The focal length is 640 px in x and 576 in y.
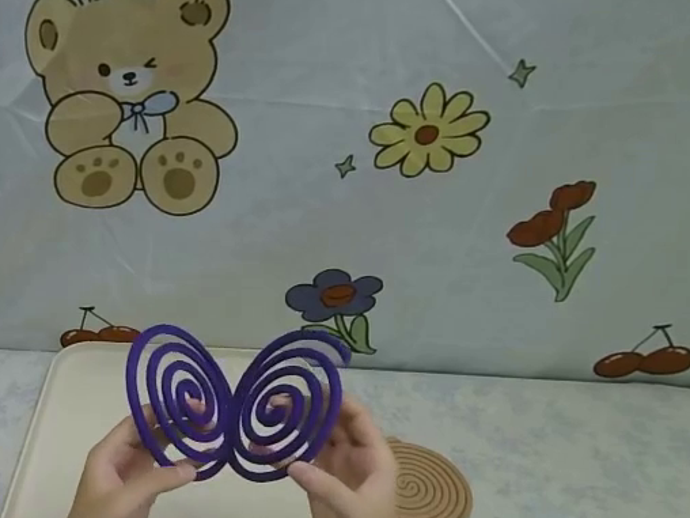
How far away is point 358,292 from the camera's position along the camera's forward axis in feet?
2.279

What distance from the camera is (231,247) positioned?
0.640 metres

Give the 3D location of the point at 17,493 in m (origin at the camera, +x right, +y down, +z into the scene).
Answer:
(-0.301, 0.243, 0.526)

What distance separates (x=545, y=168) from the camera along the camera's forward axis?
0.635 metres

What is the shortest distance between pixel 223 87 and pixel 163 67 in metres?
0.056

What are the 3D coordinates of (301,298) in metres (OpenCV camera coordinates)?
(-0.045, 0.046, 0.697)

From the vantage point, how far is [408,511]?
1.987 ft

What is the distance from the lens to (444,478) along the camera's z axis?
2.131ft

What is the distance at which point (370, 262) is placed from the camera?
0.669 meters

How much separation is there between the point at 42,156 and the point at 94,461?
1.033ft

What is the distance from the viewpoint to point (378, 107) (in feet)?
1.849

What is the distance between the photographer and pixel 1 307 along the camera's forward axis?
2.138 feet

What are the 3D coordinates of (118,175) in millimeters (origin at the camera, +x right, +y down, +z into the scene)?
(-207, -90, 585)

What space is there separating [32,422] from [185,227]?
0.279 m

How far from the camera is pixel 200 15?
1.651ft
